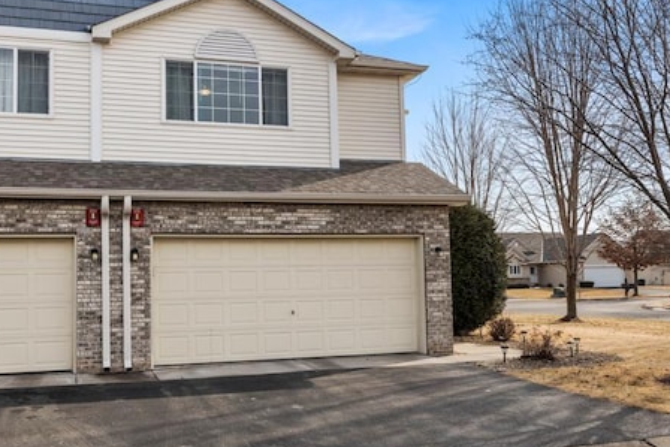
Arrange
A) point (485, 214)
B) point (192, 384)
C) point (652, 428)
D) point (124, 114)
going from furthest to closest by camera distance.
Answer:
point (485, 214) > point (124, 114) > point (192, 384) > point (652, 428)

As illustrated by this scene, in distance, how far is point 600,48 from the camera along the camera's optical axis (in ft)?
35.9

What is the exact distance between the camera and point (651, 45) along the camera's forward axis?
10.9 meters

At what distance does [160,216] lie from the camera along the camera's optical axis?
11.9 metres

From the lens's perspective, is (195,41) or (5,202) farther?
(195,41)

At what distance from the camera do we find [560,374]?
1126cm

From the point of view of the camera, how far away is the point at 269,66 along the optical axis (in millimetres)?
13960

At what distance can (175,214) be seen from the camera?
1196 cm

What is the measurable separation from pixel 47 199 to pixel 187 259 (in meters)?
2.55

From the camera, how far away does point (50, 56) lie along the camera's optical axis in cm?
1258

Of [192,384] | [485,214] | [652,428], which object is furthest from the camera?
[485,214]

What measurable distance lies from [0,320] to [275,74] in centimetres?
694

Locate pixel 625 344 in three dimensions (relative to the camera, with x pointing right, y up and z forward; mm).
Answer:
(6181, -2574, 14902)

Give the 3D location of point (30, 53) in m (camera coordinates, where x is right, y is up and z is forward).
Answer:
(-5.63, 3.15, 12.56)

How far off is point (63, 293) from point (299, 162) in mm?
5171

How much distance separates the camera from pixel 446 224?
1362 centimetres

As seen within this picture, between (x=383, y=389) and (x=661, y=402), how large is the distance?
12.2 ft

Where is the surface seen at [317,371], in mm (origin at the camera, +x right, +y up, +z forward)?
(-289, -2460, 11504)

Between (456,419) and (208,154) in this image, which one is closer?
(456,419)

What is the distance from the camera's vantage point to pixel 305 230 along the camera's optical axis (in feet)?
41.8

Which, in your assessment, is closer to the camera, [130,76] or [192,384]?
[192,384]

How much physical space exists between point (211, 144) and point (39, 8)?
4093mm

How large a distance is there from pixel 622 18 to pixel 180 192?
7.72 metres
